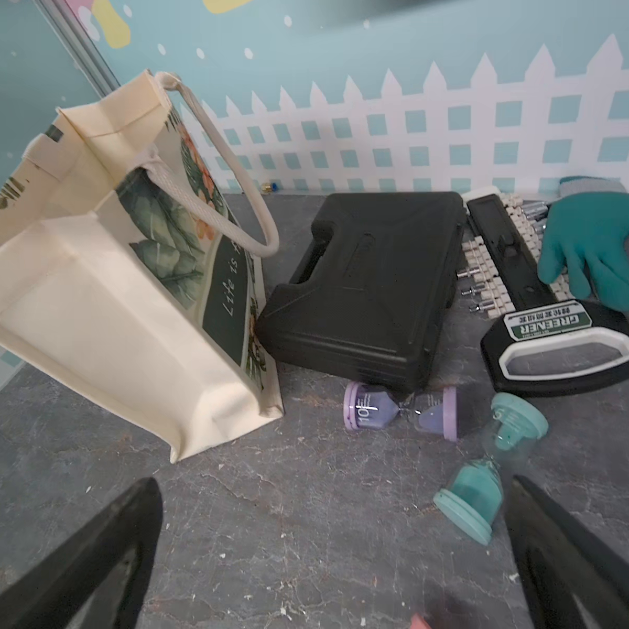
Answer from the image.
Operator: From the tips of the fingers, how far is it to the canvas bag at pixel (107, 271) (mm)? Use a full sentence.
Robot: The canvas bag at pixel (107, 271) is located 237 mm from the end effector's fingertips.
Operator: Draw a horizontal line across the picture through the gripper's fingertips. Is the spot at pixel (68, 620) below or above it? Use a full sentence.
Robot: The spot at pixel (68, 620) appears below the gripper's fingertips in the picture.
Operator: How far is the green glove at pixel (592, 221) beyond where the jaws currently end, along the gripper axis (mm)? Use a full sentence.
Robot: The green glove at pixel (592, 221) lies ahead of the gripper tips, along the gripper axis, by 320 mm.
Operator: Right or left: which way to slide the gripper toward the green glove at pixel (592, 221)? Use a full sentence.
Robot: Aligning the TCP with the green glove at pixel (592, 221) requires a shift to the right.
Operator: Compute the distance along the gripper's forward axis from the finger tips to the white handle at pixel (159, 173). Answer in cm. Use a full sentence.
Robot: Along the tool axis, the white handle at pixel (159, 173) sits beyond the tool tip by 19.0 cm.
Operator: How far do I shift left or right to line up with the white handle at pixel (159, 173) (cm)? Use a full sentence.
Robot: The lateral offset of the white handle at pixel (159, 173) from the gripper fingertips is 12.2 cm to the left.
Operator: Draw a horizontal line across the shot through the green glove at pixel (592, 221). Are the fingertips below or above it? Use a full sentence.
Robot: In the shot, the fingertips are below the green glove at pixel (592, 221).
